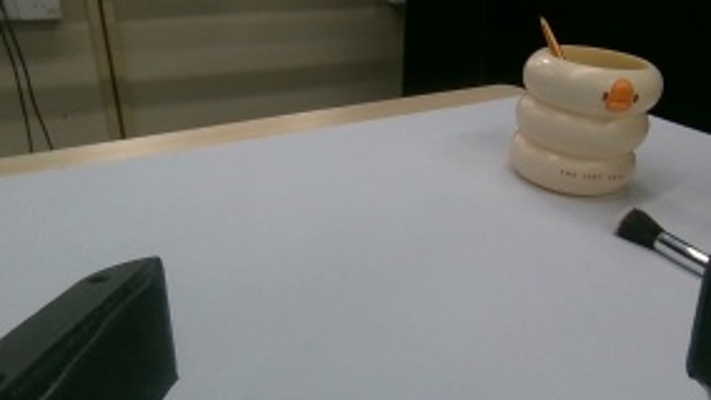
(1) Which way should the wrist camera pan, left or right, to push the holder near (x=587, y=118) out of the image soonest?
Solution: Left.
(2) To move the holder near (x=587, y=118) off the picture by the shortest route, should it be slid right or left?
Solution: Right.
